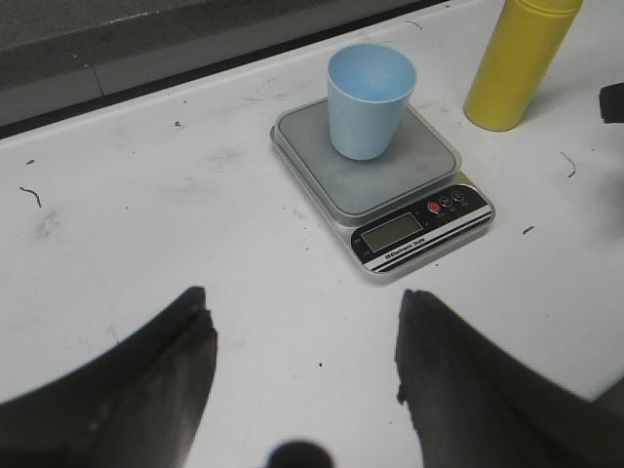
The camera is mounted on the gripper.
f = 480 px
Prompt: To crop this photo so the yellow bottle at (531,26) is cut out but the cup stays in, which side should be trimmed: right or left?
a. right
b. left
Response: a

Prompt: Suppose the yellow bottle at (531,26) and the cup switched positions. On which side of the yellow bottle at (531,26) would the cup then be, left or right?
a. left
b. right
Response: b

